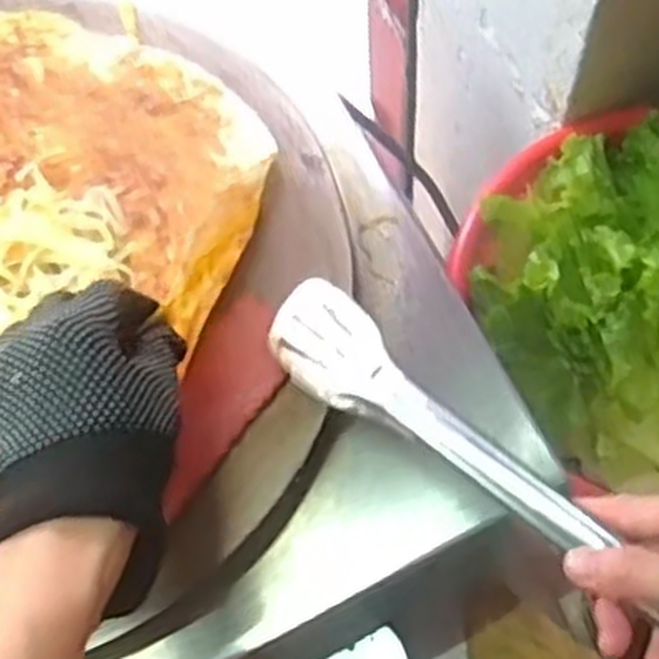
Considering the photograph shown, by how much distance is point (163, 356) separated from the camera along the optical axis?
0.421 meters

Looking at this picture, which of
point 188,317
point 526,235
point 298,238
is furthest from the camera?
point 526,235

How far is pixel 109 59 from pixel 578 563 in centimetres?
38.6

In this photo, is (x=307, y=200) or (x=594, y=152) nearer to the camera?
(x=307, y=200)

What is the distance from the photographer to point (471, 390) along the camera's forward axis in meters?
0.517

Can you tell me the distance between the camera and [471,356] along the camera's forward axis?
0.522 m

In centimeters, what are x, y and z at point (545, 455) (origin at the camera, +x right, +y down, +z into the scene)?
(11.2, 6.5, 50.2)

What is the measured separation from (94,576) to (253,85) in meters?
0.316

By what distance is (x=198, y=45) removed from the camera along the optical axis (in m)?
0.581

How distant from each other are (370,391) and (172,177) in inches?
6.83

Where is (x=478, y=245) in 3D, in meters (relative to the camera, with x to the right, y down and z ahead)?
(0.100, -0.056, 0.660)

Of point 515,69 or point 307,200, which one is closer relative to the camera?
point 307,200

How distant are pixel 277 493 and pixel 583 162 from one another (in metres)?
0.325

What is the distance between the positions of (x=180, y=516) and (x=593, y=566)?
0.201 meters

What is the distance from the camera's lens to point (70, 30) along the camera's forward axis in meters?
0.588

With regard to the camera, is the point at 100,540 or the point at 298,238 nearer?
the point at 100,540

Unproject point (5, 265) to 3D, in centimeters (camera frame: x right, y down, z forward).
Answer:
(-16.9, -3.3, 51.8)

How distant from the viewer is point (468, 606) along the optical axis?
64.2cm

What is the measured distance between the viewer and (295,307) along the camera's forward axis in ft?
1.607

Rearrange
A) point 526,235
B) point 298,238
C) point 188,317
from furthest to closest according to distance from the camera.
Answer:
point 526,235
point 298,238
point 188,317

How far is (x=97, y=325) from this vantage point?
38.4cm

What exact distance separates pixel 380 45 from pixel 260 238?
628 millimetres

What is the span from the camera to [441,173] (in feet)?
3.284
